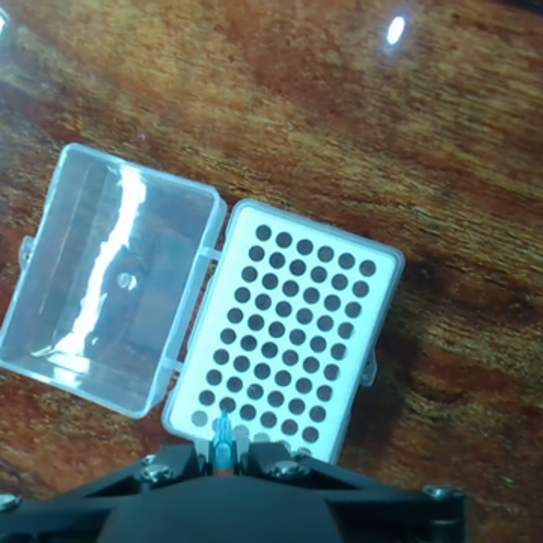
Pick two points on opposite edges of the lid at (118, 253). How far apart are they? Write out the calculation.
Actual size ~ 12.7 cm
Edge pixels: (72, 391), (147, 170)
Size in pixels = sqrt((147 - 72)**2 + (391 - 170)**2) = 233 px
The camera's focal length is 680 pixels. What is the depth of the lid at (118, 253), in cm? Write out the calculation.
Depth = focal length * actual size / size in pixels = 680 * 12.7 / 233 = 37.1 cm
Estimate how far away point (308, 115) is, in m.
0.381
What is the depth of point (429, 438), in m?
0.380
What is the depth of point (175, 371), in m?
0.349
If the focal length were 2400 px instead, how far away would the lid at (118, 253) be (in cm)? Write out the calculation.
Depth = focal length * actual size / size in pixels = 2400 * 12.7 / 233 = 130.8 cm
